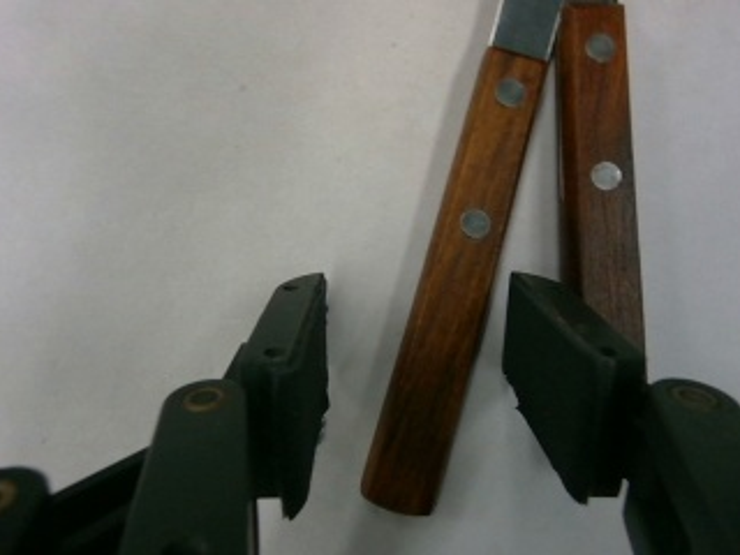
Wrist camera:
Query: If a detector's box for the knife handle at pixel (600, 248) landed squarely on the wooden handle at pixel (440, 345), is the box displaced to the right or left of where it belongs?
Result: Left.
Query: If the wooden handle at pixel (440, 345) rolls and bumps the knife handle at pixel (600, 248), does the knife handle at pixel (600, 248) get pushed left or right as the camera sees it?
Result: Right.
